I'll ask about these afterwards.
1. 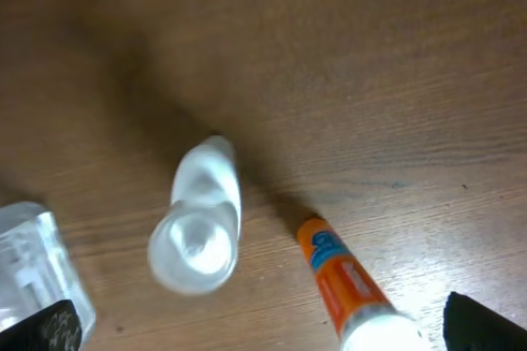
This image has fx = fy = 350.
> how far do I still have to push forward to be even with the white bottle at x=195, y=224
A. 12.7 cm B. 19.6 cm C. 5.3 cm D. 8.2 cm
C
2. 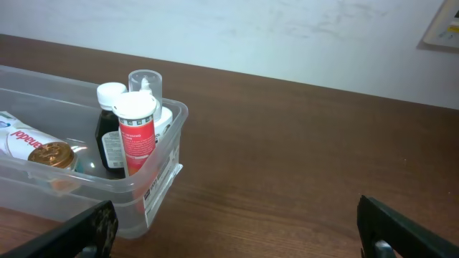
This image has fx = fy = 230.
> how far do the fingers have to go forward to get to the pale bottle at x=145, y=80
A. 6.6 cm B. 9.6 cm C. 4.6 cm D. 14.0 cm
D
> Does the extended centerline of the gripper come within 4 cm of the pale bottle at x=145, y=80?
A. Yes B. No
B
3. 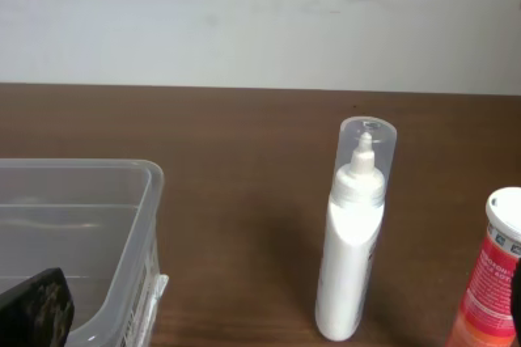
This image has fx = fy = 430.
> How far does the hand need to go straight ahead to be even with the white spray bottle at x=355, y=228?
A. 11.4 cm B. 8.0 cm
A
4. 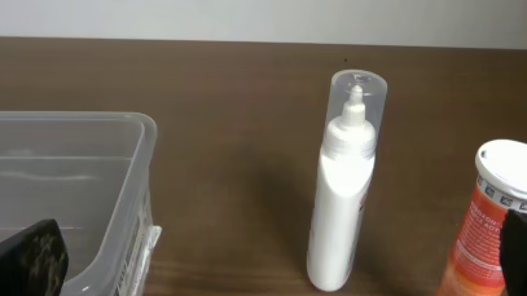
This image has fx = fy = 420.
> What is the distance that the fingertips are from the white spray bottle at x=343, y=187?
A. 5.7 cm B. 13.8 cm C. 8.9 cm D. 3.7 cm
B
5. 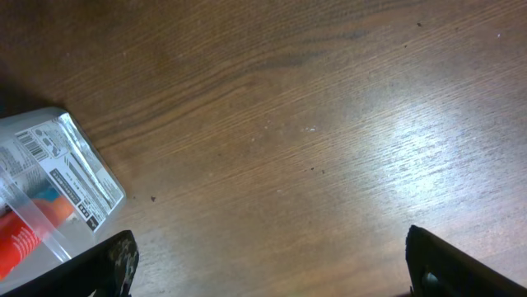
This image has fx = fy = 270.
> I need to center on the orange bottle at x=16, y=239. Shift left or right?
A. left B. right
A
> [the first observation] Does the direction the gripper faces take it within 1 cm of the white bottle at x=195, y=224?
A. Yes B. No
B
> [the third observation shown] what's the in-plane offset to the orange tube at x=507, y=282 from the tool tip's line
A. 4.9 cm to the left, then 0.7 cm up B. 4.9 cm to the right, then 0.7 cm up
B
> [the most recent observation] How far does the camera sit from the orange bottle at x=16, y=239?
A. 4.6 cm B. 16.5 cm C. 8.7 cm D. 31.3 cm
B
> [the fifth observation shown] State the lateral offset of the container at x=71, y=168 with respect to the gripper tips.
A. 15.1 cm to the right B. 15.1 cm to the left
B
